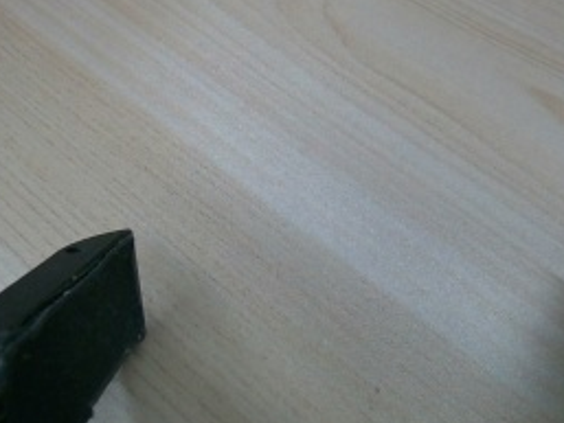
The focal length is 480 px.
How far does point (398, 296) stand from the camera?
0.398 ft

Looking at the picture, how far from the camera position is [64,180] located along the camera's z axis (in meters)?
0.148

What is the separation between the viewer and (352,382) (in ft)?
0.372

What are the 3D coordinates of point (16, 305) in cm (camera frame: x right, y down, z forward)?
(-3.6, 1.3, 6.8)

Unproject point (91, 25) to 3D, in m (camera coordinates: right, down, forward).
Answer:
(-0.067, -0.066, 0.176)

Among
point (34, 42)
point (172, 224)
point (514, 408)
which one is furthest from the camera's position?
point (34, 42)

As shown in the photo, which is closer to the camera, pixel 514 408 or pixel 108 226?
pixel 514 408

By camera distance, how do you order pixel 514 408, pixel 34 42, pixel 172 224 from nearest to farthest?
pixel 514 408
pixel 172 224
pixel 34 42

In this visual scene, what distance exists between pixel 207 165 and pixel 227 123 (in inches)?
0.62

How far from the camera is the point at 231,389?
11.6cm

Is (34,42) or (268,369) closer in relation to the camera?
(268,369)

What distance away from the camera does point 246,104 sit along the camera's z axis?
154mm

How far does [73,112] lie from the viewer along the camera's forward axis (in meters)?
0.159

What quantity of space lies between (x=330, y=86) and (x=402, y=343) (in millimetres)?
84

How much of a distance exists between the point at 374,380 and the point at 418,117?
3.15 inches

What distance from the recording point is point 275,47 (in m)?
0.164

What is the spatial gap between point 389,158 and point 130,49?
0.318 feet

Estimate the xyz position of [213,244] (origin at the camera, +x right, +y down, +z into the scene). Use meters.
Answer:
(-0.018, 0.009, 0.133)

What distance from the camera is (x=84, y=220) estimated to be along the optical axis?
0.141 meters

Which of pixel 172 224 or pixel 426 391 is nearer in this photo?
pixel 426 391

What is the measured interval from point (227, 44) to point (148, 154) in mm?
48

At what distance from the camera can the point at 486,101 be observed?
14.6cm

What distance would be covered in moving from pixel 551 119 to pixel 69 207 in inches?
5.80
